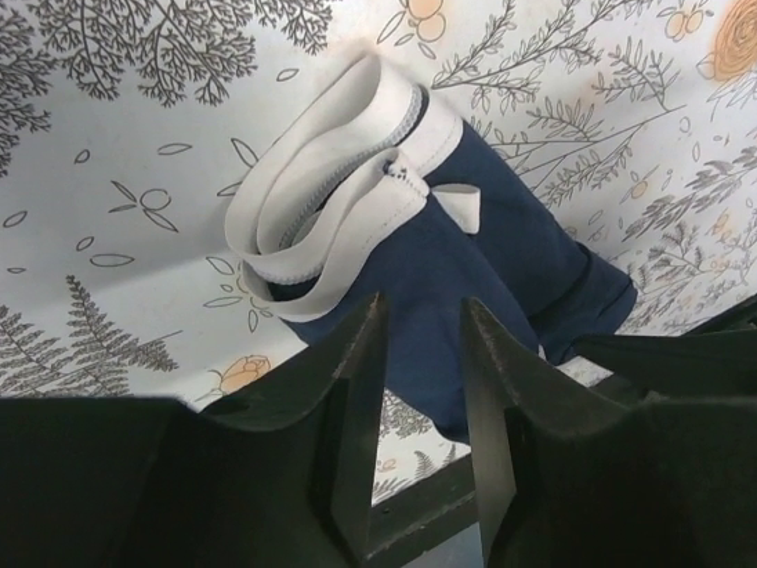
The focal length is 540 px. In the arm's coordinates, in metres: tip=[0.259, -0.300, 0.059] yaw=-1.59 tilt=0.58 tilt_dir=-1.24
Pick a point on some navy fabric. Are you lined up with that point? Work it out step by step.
Navy fabric: at (427, 267)
Going straight down, the gripper lands at: (391, 269)
Error right in the picture ≈ 0.011 m
Error up in the picture ≈ -0.003 m
Picture right, in the arm's axes = (cos(yaw), sin(yaw)) = (cos(-1.59), sin(-1.59)) = (-0.019, -1.000)
Picture up, in the arm's axes = (-sin(yaw), cos(yaw)) = (1.000, -0.019)
Move = error right * picture right + error up * picture up = 0.011 * (-0.019, -1.000) + (-0.003) * (1.000, -0.019) = (-0.003, -0.011) m
Target = tip + move = (0.259, -0.300) + (-0.003, -0.011) = (0.256, -0.311) m
Length of the move = sqrt((-0.003)^2 + (-0.011)^2) = 0.011 m
Lined up (within 0.02 m)? 0.011 < 0.02, so yes
